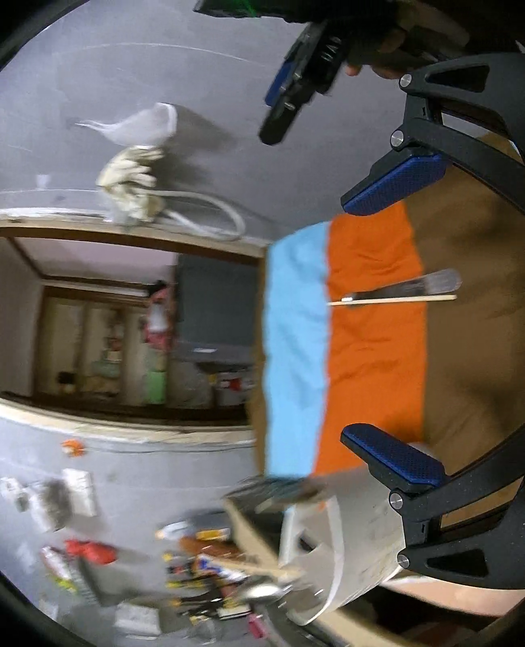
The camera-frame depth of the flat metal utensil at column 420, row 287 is 21.1cm.
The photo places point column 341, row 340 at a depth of 31.4cm.
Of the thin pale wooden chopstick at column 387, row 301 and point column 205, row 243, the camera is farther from point column 205, row 243.
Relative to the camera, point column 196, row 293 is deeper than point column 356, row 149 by 61.0cm.
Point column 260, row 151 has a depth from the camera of 62.1cm.
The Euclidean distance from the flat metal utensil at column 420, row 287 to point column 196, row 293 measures 112.5cm.
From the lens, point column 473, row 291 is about 16.0cm away.
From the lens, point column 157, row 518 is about 55.7cm away.
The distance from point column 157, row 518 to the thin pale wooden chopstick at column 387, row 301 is 88.8cm.
